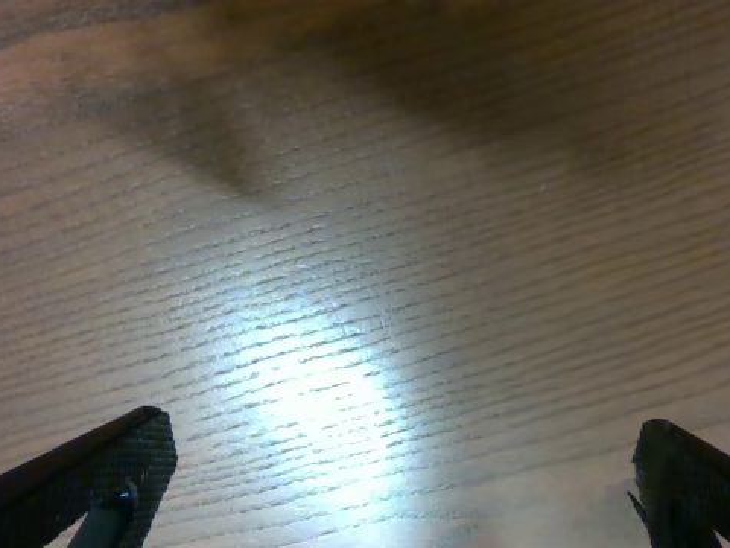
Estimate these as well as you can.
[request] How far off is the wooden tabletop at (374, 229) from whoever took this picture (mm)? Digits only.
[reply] 152
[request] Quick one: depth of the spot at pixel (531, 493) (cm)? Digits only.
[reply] 18.8
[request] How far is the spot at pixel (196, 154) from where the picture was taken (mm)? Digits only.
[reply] 144
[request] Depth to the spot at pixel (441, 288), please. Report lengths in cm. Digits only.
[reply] 15.9
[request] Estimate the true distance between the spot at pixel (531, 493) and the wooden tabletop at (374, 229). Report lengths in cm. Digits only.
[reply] 12.2
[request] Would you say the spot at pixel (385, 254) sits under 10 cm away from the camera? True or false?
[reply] false
